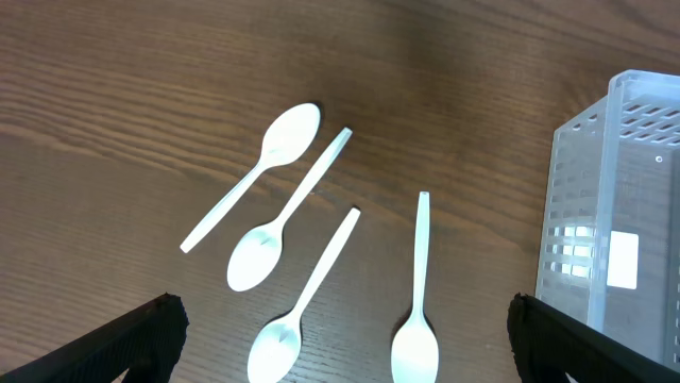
From the hand's current position, the white spoon at [256, 254] is to the left.
To be level with the white spoon at [256, 254], the gripper must still advance 6.7 inches.
